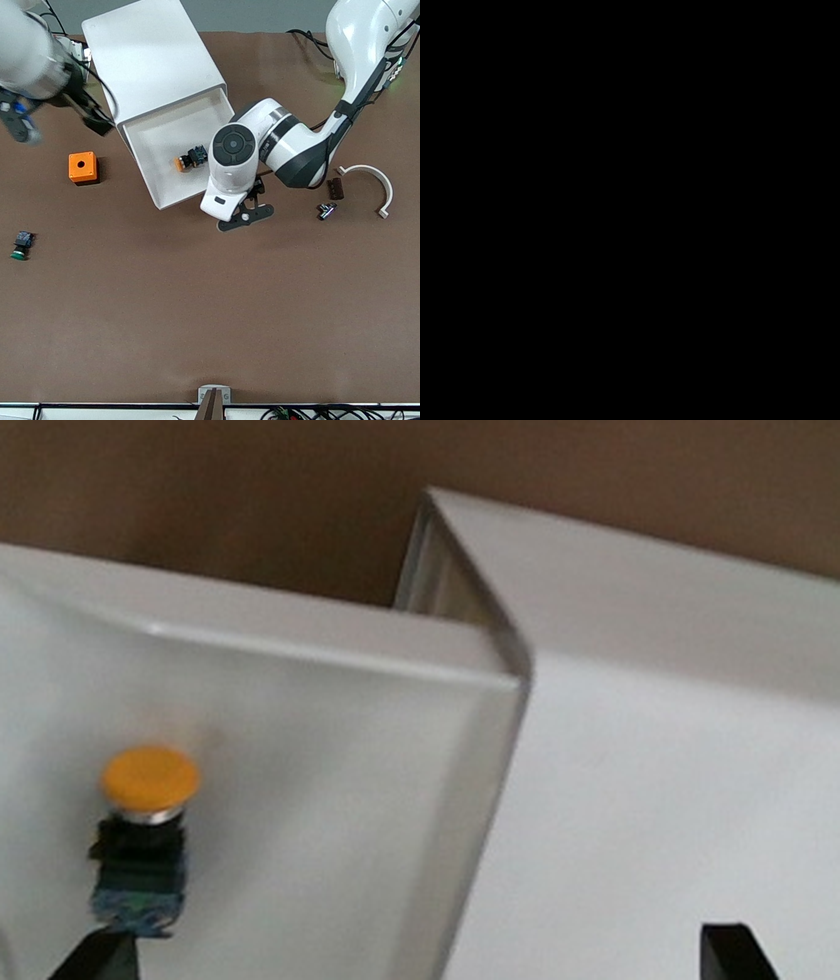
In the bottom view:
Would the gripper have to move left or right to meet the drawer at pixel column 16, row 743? left
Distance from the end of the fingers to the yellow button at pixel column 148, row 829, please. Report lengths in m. 0.265 m
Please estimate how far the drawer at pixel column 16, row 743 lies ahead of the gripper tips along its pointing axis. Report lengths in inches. 9.1 in
